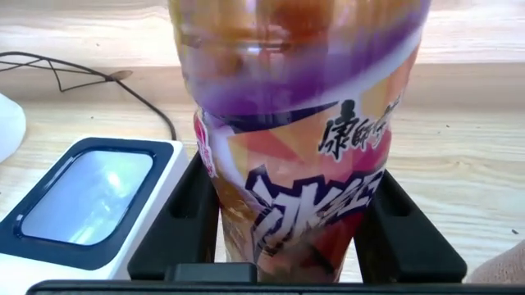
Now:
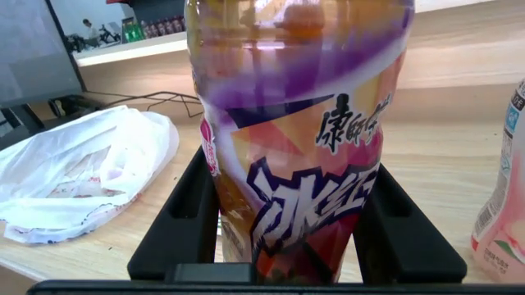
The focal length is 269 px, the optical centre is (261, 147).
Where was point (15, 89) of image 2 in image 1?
out of view
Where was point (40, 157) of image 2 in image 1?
out of view
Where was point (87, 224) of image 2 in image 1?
out of view
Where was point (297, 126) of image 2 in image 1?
moved
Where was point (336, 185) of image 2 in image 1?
on the gripper
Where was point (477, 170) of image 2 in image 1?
[435, 179]
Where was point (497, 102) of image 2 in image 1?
[446, 85]
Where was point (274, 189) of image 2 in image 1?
moved
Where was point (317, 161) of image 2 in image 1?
moved
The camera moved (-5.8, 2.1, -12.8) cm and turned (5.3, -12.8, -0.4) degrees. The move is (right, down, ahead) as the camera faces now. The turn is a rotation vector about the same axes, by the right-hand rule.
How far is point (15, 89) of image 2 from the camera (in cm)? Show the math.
Match in image 1: out of view, so can't triangulate
Depth by eye ≈ 69.3 cm
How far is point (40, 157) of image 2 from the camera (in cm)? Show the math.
Match in image 1: out of view, so can't triangulate
Depth by eye ≈ 51.6 cm
